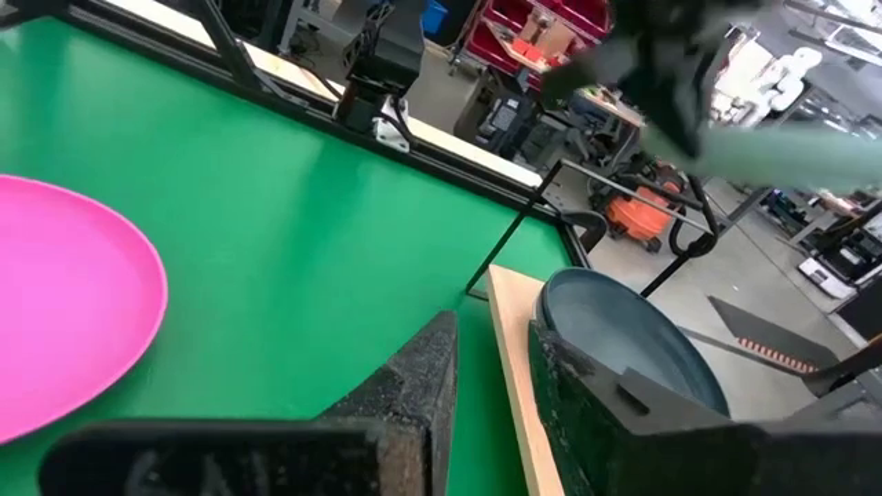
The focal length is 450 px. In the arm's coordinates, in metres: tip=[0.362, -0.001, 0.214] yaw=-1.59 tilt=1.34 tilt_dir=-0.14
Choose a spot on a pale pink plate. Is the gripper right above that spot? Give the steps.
Pale pink plate: pixel (84, 288)
Spot straight below the gripper: below the image
Error right in the image ≈ -0.166 m
Error up in the image ≈ 0.132 m
Image right, in the arm's axes = (cos(yaw), sin(yaw)) = (cos(-1.59), sin(-1.59)) = (-0.019, -1.000)
Image up, in the arm's axes = (-sin(yaw), cos(yaw)) = (1.000, -0.019)
Move = error right × image right + error up × image up = -0.166 × (-0.019, -1.000) + 0.132 × (1.000, -0.019) = (0.135, 0.163) m
Goal = tip + move = (0.362, -0.001) + (0.135, 0.163) = (0.497, 0.162) m
Distance to move = √(0.135² + 0.163²) = 0.212 m
Lined up (within 0.02 m)? 0.212 ≥ 0.02, so no
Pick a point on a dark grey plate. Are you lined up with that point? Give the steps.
Dark grey plate: pixel (601, 316)
Spot straight below the gripper: below the image
Error right in the image ≈ 0.236 m
Error up in the image ≈ 0.244 m
Image right, in the arm's axes = (cos(yaw), sin(yaw)) = (cos(-1.59), sin(-1.59)) = (-0.019, -1.000)
Image up, in the arm's axes = (-sin(yaw), cos(yaw)) = (1.000, -0.019)
Move = error right × image right + error up × image up = 0.236 × (-0.019, -1.000) + 0.244 × (1.000, -0.019) = (0.240, -0.241) m
Goal = tip + move = (0.362, -0.001) + (0.240, -0.241) = (0.602, -0.242) m
Distance to move = √(0.240² + (-0.241)²) = 0.340 m
Lined up (within 0.02 m)? 0.340 ≥ 0.02, so no
